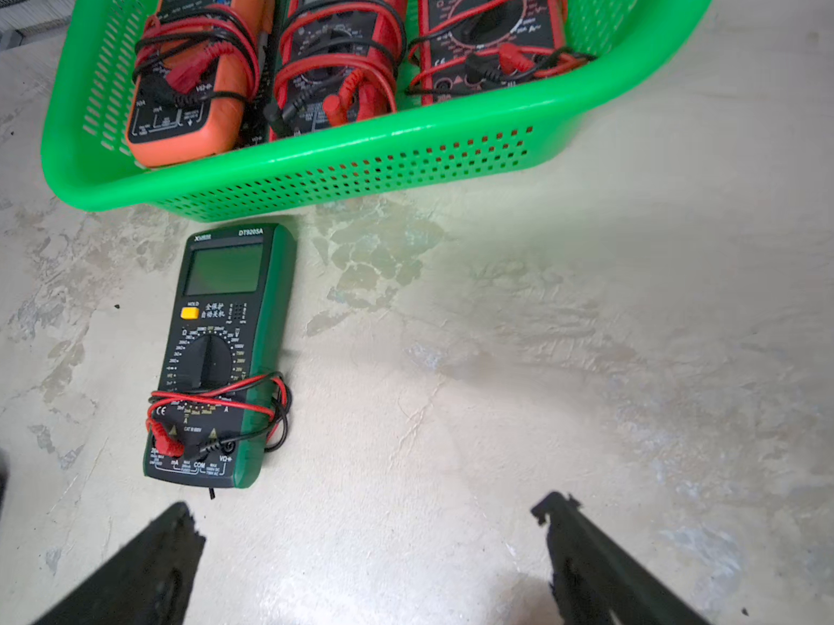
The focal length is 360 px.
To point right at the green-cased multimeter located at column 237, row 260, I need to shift ninety-nine millimetres left and six millimetres up.
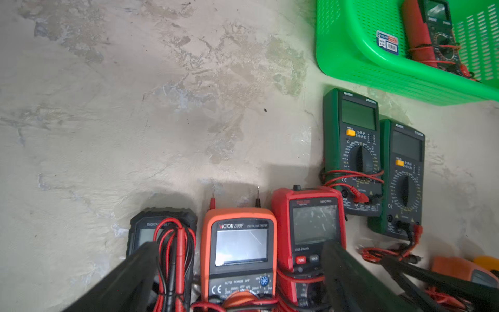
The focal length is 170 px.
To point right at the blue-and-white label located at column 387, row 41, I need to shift two hundred seventy-one millimetres right and one hundred thirteen millimetres up.
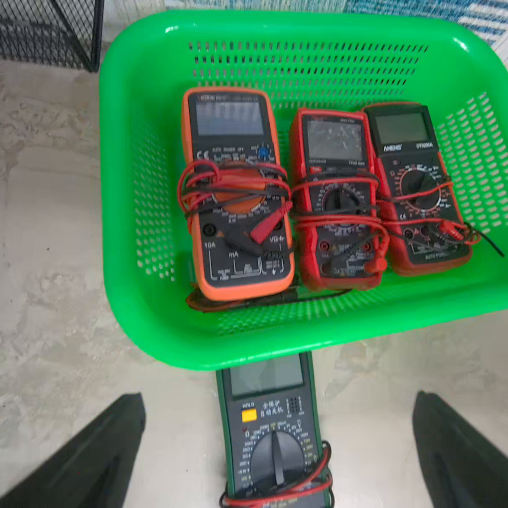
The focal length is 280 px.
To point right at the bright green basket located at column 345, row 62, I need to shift sixty-three millimetres right and one hundred fourteen millimetres up.
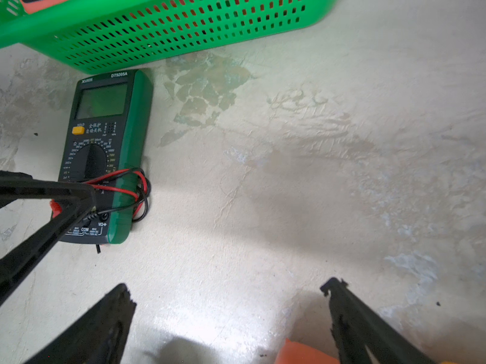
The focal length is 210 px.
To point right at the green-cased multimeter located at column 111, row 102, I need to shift one hundred twenty-five millimetres left and sixty millimetres up.
